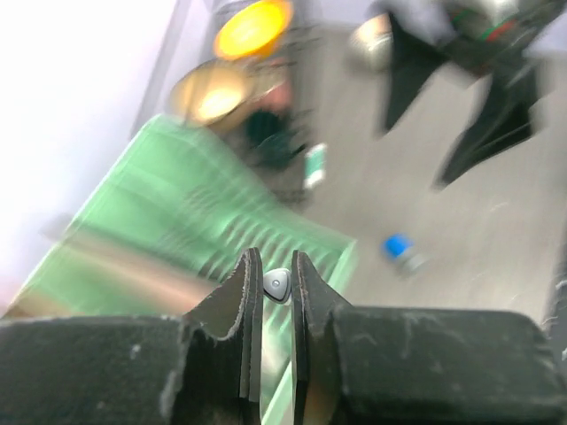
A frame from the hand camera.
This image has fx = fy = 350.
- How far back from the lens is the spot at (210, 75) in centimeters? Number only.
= 56.9
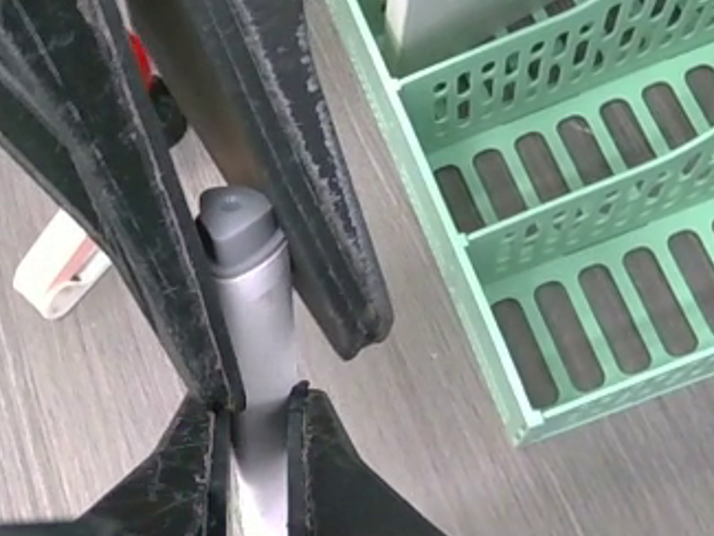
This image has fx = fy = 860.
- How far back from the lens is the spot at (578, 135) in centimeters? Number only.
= 47.1
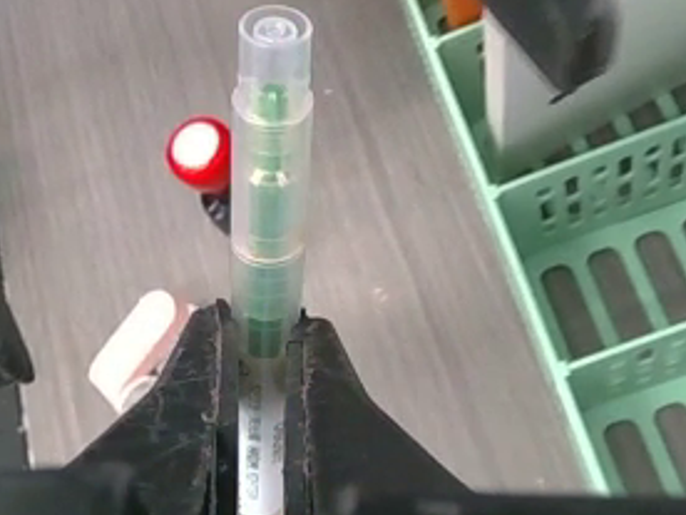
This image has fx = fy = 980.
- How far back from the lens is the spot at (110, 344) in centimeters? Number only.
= 49.0
